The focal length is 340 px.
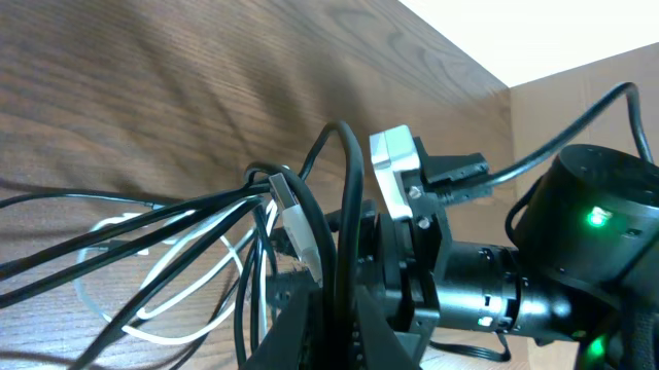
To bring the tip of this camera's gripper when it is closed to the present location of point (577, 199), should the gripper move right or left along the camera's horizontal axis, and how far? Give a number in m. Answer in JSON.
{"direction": "right", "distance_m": 0.120}

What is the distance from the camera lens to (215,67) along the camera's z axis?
343 millimetres

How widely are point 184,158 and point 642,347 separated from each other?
0.344 metres

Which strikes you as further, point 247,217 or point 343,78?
point 343,78

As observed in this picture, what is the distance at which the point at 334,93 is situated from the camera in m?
0.460

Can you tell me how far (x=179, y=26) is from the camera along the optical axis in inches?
12.69

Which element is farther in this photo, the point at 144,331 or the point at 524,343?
the point at 524,343

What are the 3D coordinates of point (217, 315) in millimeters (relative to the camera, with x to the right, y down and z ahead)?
(-110, 125, 320)

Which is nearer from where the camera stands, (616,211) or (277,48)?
(616,211)

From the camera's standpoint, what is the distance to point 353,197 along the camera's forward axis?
104mm

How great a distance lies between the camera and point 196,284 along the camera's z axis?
0.309 m

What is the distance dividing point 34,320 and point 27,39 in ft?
0.667

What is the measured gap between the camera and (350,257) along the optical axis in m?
0.092

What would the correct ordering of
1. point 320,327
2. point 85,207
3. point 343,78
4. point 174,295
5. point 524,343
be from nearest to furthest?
point 320,327 → point 85,207 → point 174,295 → point 343,78 → point 524,343

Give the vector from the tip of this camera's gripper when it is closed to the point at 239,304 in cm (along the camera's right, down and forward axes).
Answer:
(-8.5, 7.7, 21.4)

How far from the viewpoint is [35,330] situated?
0.761ft

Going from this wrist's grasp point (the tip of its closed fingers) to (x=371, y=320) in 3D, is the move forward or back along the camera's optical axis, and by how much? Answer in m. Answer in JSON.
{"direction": "back", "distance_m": 0.024}

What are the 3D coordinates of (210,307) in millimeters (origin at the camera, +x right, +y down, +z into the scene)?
(-116, 116, 316)

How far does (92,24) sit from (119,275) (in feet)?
0.684

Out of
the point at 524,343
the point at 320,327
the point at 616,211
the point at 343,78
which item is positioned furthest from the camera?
the point at 524,343

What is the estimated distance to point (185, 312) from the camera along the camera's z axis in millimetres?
301

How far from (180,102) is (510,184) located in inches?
32.87

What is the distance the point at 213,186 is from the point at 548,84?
920mm

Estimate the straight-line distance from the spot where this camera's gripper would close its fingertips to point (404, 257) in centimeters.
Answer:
9.9

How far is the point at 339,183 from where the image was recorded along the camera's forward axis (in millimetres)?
449

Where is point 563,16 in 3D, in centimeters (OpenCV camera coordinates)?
(45.3, -33.1, 64.7)

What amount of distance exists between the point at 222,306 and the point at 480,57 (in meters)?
0.778
